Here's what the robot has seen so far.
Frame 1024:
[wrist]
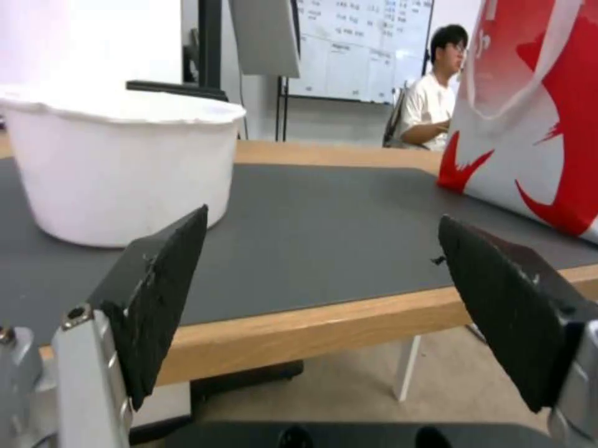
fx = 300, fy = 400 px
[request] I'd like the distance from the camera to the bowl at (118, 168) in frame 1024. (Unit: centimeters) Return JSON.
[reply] {"estimate_cm": 24.8}
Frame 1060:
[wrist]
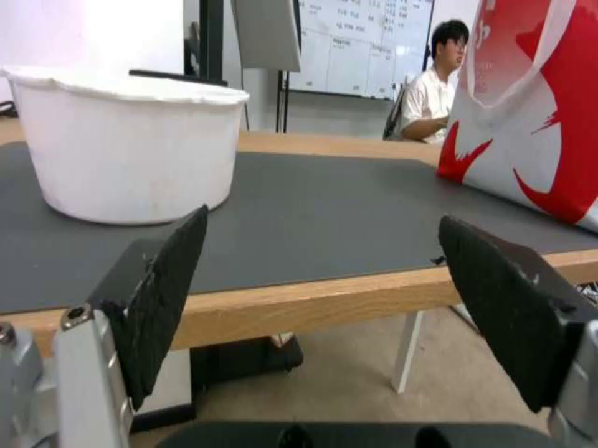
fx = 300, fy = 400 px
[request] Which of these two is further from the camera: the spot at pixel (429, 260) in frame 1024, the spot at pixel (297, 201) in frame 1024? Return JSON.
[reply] {"estimate": "spot at pixel (297, 201) in frame 1024"}
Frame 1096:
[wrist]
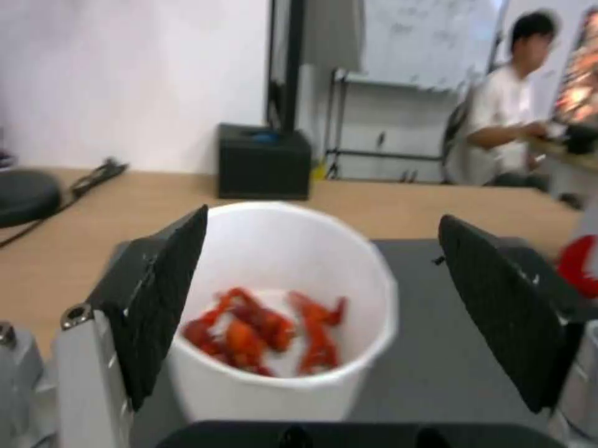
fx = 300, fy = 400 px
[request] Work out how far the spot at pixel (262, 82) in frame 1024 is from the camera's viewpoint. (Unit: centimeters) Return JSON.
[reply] {"estimate_cm": 290.0}
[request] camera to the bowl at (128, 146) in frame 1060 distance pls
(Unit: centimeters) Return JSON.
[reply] {"estimate_cm": 25.5}
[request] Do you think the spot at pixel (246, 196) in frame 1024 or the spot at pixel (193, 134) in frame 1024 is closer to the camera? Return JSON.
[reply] {"estimate": "spot at pixel (193, 134) in frame 1024"}
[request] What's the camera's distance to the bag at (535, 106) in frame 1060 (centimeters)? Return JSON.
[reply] {"estimate_cm": 40.3}
